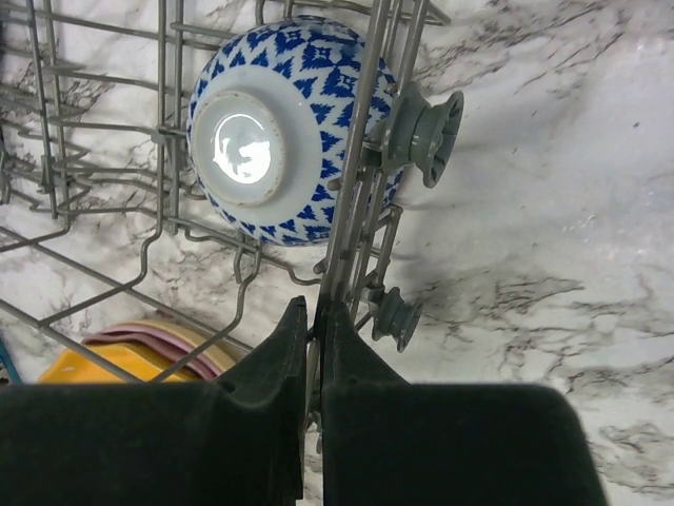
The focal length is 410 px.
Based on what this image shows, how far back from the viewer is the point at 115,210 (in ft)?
1.023

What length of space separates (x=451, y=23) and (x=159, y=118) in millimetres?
186

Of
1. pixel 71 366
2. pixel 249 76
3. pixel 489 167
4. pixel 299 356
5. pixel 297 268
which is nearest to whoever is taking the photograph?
pixel 299 356

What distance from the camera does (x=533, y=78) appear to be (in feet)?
0.579

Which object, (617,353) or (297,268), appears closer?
(617,353)

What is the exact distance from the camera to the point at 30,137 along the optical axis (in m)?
0.328

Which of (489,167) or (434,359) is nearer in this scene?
(489,167)

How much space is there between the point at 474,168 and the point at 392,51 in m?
0.067

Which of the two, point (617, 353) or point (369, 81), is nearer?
point (369, 81)

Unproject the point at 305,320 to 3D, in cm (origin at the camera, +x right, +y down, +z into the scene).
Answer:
(-1.0, 1.9, 12.4)

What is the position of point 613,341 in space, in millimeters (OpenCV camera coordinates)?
(130, 41, 195)

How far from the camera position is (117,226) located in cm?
32.0

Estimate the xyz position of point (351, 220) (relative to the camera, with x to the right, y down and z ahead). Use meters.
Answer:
(0.004, -0.012, 0.140)

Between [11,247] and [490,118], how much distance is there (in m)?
0.426

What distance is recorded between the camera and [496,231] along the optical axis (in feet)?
0.663

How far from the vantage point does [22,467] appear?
0.099 feet

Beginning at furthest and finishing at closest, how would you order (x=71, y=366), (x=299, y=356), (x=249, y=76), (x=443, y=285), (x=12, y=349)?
(x=12, y=349)
(x=71, y=366)
(x=443, y=285)
(x=249, y=76)
(x=299, y=356)

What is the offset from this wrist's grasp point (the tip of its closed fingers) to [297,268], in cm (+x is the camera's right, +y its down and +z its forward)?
(-2.1, -1.2, 11.0)

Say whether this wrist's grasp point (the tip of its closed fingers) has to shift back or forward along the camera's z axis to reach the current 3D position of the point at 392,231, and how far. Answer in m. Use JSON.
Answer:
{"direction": "forward", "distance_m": 0.056}

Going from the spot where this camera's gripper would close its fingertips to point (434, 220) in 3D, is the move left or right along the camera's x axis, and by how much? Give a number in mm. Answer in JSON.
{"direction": "right", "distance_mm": 54}

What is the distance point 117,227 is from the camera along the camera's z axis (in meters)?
0.320

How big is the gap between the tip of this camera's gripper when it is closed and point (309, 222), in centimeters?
5.1

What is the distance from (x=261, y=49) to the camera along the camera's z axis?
165 millimetres

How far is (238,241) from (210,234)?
2.4 centimetres

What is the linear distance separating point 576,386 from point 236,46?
22.8 centimetres

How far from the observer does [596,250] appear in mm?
186

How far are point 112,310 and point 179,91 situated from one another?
20.7cm
